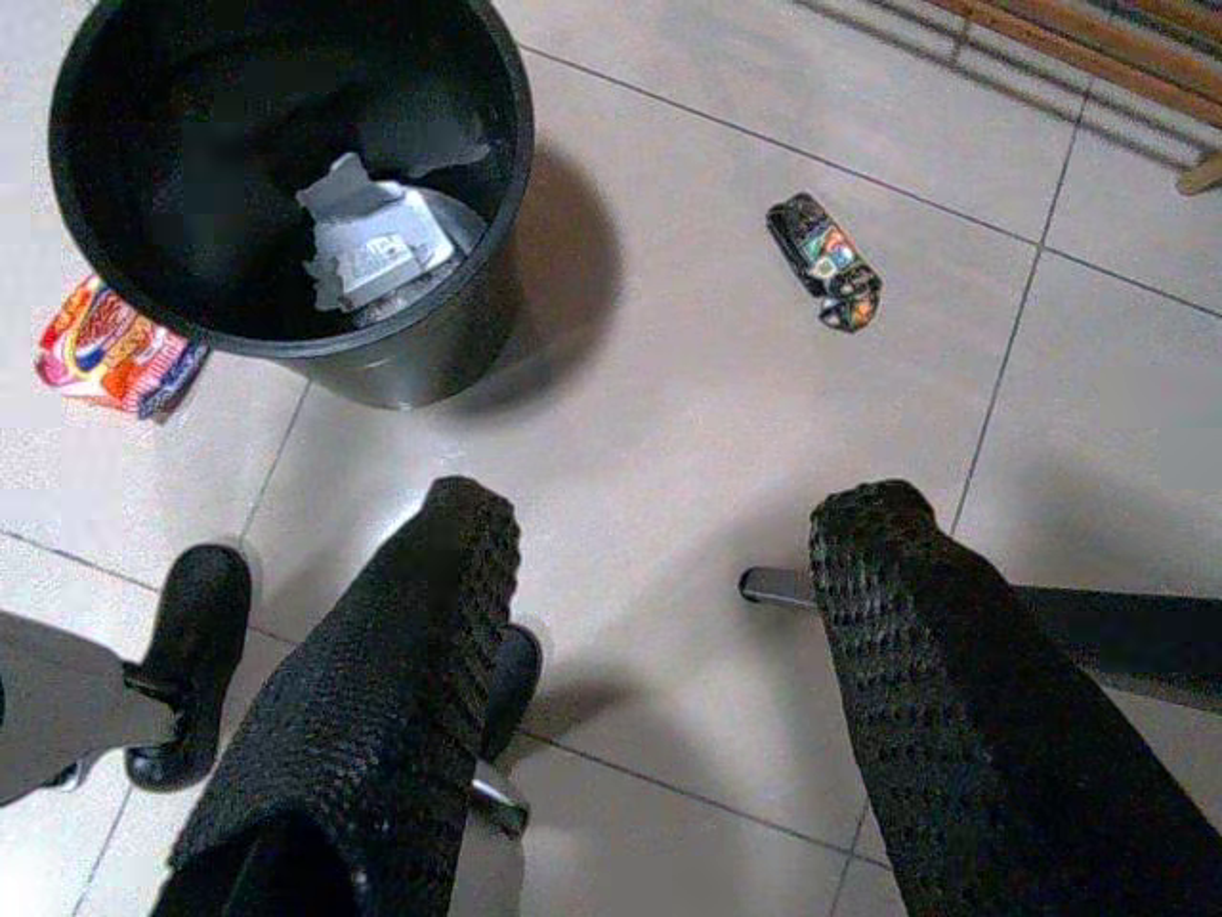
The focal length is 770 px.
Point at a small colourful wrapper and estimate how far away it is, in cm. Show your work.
Location: (823, 264)
Endpoints: (791, 197), (866, 326)
Span in the image = √((866 − 791)² + (326 − 197)²) = 149 px
Real span ≈ 12.8 cm
Distance = focal length × real span / span in the image = 770 × 12.8 / 149 = 66.1 cm
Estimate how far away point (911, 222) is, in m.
0.663
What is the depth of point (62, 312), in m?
0.618
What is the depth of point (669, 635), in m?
0.615
